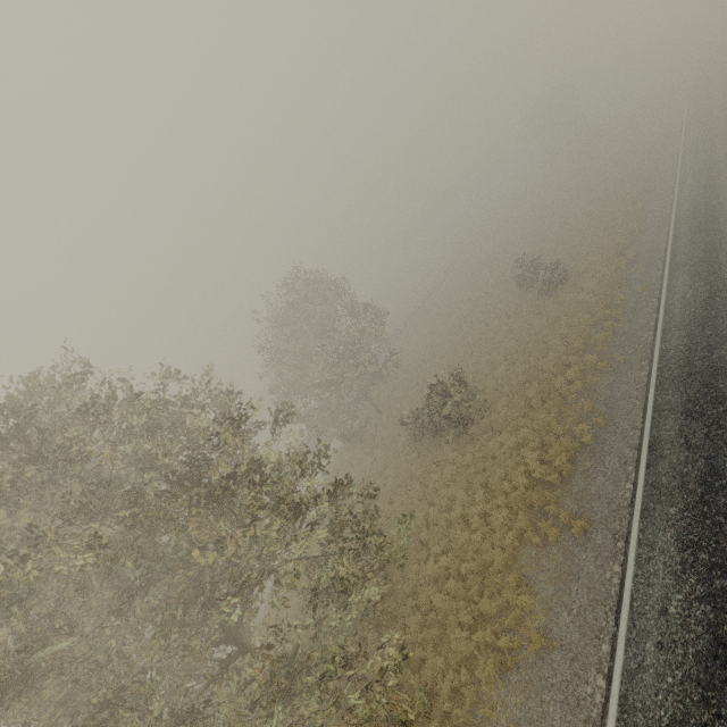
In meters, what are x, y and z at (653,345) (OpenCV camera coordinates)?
(13.20, -0.80, 16.53)

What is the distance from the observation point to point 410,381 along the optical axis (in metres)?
32.8

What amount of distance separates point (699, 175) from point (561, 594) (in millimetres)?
31312

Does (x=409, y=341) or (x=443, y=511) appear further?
(x=409, y=341)

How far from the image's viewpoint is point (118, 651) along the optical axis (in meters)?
8.68

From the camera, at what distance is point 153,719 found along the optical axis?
8.67 m

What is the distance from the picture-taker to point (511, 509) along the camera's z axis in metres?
15.2

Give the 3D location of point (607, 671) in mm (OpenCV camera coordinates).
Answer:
(6117, 7742, 9125)

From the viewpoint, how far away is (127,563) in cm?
784

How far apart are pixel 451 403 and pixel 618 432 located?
7.65m

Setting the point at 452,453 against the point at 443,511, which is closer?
the point at 443,511

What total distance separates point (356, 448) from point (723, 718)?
913 inches

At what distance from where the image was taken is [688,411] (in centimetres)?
1280

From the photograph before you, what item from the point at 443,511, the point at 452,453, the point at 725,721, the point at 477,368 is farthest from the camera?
the point at 477,368

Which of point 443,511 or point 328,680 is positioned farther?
point 443,511

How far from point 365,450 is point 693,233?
2463 centimetres

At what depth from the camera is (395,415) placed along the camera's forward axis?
1141 inches

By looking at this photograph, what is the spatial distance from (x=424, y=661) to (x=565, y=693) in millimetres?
4904

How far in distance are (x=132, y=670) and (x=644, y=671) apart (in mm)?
11966

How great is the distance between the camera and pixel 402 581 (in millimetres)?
16062

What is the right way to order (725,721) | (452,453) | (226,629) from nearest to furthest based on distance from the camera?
(725,721), (226,629), (452,453)
